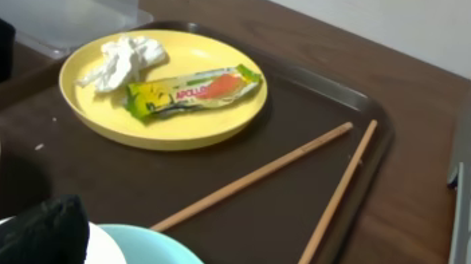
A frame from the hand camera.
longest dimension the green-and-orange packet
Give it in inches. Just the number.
5.0

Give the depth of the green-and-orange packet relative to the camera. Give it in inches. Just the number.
16.5

